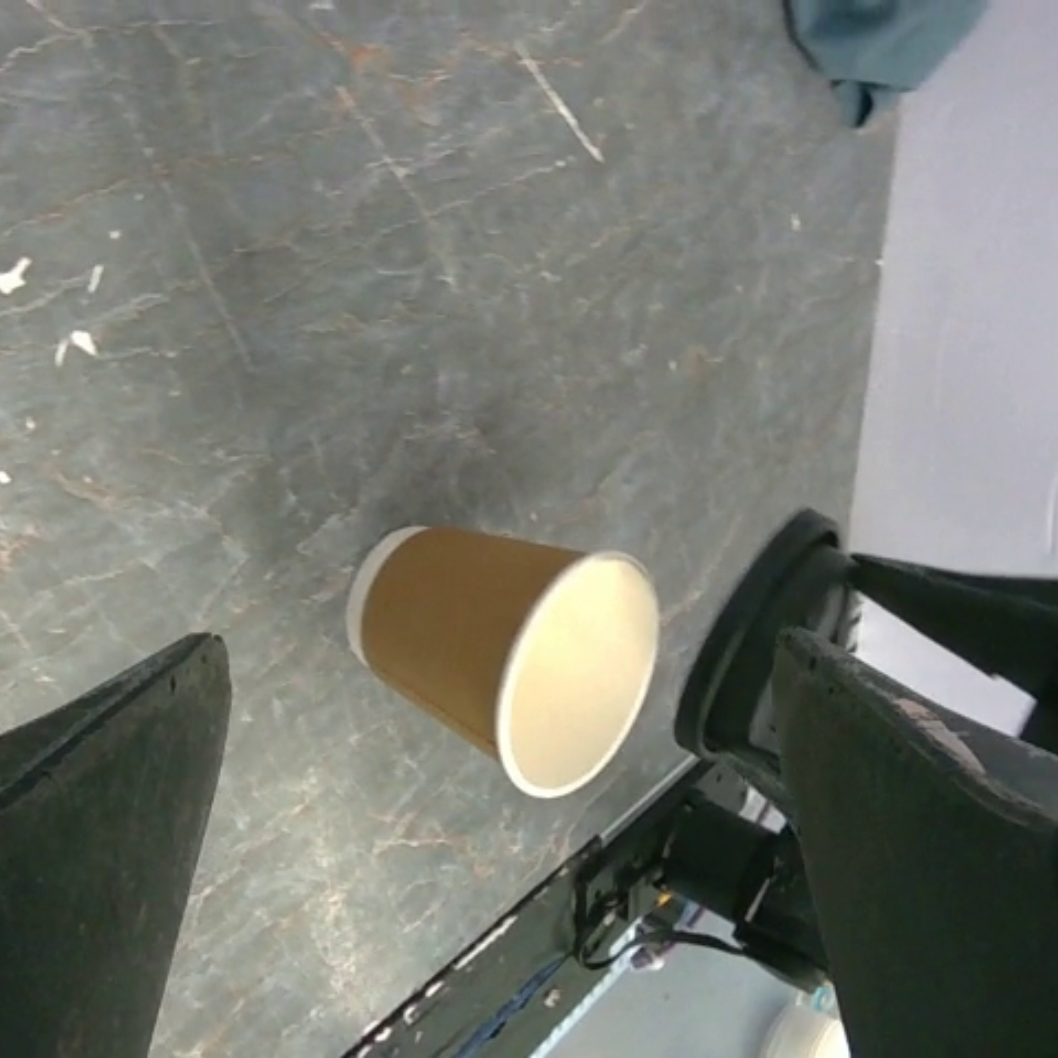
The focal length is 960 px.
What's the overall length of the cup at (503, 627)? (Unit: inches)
about 4.5 inches

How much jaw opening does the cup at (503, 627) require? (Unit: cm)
about 7.2 centimetres

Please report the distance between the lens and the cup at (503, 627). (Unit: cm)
about 29.9 centimetres

